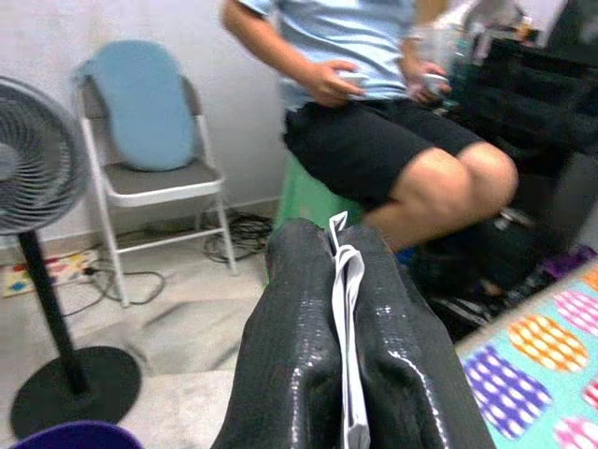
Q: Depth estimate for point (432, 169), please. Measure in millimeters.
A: 725 millimeters
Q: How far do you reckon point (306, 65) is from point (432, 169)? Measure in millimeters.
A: 369 millimeters
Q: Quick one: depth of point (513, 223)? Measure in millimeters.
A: 1113 millimeters
